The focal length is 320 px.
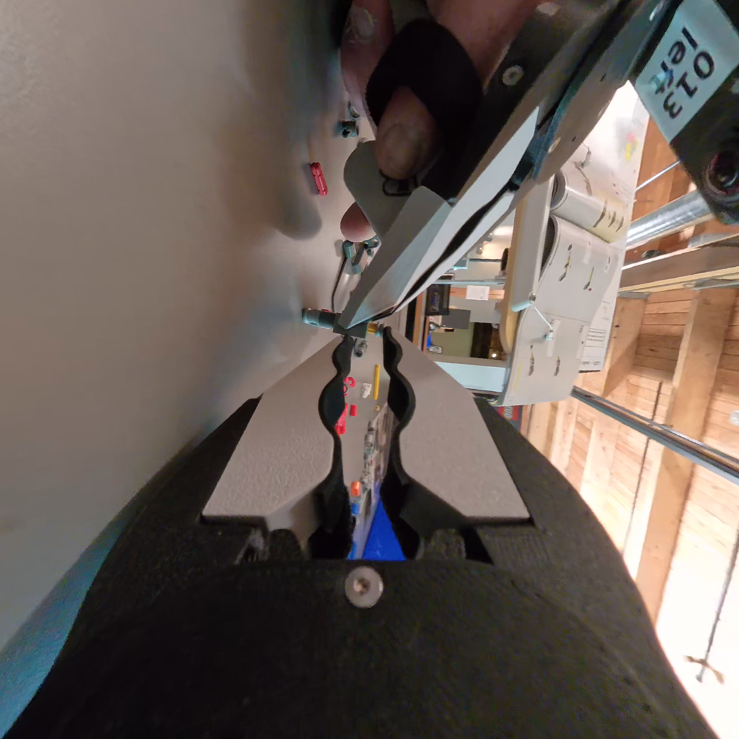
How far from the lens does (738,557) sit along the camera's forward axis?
2645 millimetres

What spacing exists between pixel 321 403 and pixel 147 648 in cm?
5.9

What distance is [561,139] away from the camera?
132 millimetres

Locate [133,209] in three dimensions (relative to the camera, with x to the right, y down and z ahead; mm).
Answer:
(-47, -32, 63)

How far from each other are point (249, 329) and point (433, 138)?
0.316 ft

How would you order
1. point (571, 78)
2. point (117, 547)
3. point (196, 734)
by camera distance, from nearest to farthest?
1. point (196, 734)
2. point (117, 547)
3. point (571, 78)

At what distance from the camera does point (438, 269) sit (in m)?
0.151

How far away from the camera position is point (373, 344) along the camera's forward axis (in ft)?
1.147

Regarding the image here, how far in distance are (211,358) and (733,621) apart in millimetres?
4402

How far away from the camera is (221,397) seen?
0.097 m

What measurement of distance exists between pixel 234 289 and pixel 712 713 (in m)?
4.876

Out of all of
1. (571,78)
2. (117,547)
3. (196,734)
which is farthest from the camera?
(571,78)

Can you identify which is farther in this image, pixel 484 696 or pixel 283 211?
pixel 283 211

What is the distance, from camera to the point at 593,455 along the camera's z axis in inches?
182.39

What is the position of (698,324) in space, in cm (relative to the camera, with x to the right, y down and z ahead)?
(302.0, -42.0, 296.0)

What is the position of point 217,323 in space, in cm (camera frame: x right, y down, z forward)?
(-4.4, -1.3, 9.2)

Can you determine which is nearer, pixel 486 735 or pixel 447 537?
pixel 486 735

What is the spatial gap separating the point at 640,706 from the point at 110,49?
12.7 centimetres

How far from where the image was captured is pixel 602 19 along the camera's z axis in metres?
0.094

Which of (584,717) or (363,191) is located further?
(363,191)

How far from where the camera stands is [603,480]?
450.6 centimetres

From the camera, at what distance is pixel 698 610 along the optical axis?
9.667 ft

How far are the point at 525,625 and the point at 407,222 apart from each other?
116 mm
